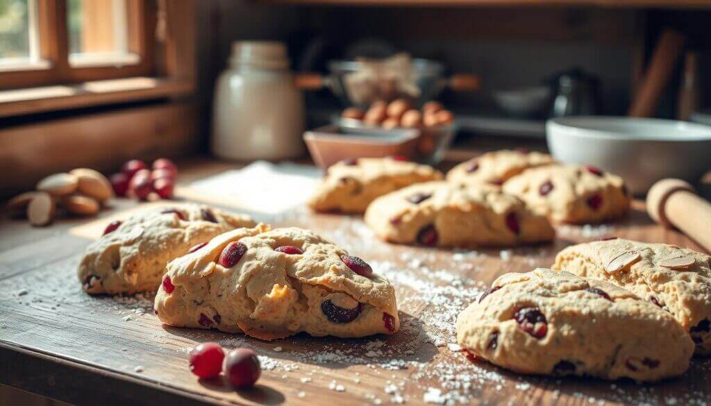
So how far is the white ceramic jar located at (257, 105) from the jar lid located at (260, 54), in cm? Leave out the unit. 6.2
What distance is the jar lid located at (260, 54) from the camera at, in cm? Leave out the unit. 136.0
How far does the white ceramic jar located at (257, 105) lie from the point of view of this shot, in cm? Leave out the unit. 136.0
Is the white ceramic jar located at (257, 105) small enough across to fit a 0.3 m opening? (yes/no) yes
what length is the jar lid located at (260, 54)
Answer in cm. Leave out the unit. 6.8
